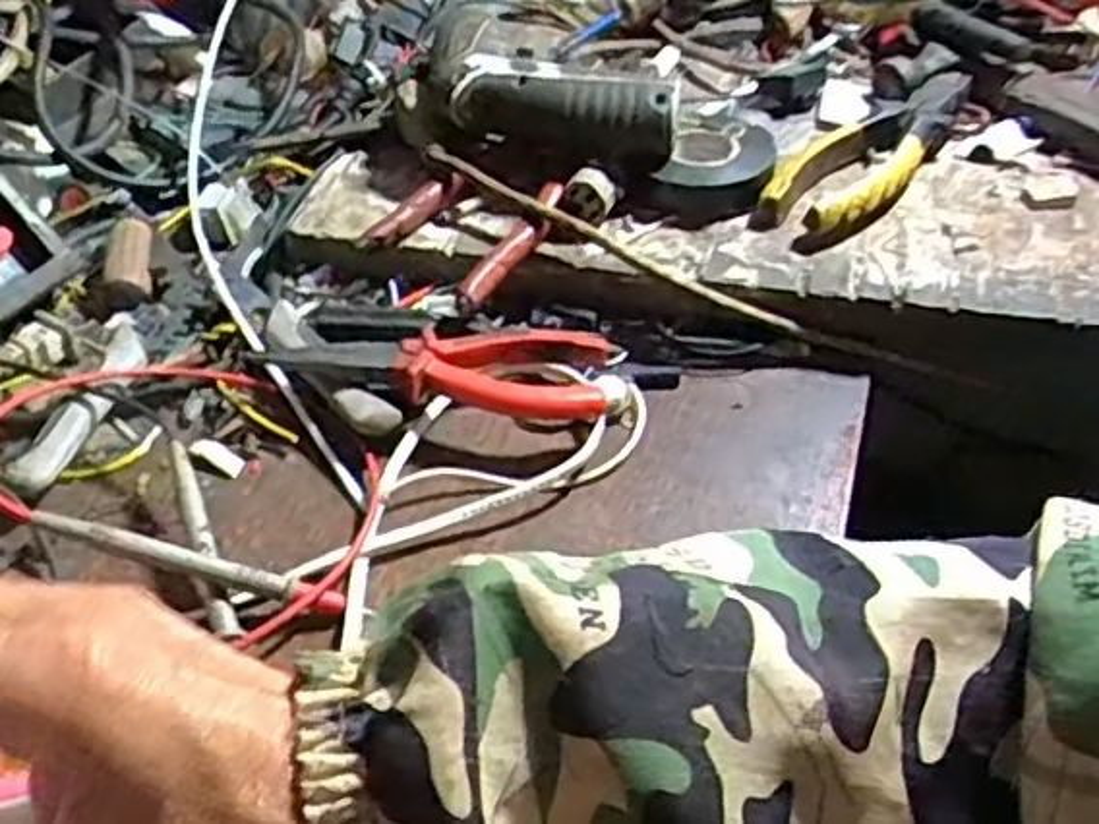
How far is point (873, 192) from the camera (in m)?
0.56
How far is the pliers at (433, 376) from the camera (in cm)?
48.1
